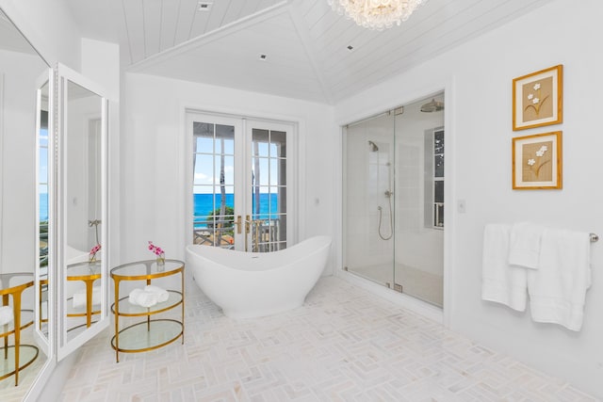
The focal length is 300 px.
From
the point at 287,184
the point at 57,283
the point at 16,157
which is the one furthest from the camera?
the point at 287,184

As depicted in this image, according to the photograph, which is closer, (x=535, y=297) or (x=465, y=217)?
(x=535, y=297)

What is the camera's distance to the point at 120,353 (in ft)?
7.02

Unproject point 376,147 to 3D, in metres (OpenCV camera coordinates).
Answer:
(0.89, -0.64, 3.51)

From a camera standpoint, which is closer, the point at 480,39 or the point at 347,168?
the point at 480,39

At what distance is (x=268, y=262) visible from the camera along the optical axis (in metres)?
3.38

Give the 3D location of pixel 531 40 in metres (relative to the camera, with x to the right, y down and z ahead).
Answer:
(1.53, -1.06, 1.96)

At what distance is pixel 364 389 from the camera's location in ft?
5.82

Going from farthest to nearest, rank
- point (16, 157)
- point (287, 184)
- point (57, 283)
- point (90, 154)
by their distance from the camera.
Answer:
point (287, 184)
point (90, 154)
point (57, 283)
point (16, 157)

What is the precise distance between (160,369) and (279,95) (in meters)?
3.15

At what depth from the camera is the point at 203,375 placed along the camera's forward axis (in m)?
1.90

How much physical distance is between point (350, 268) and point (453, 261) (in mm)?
1652

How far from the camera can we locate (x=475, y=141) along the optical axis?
90.9 inches

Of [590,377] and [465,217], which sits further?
[465,217]

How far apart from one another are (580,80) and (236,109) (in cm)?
306

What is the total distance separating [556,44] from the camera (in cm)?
184

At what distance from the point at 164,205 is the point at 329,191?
2128 mm

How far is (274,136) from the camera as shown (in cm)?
394

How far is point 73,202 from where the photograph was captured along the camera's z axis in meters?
1.83

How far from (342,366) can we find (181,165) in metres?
2.53

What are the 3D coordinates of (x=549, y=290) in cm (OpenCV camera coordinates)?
(152, 55, 181)

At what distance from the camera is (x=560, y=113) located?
182cm

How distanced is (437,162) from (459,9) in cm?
119
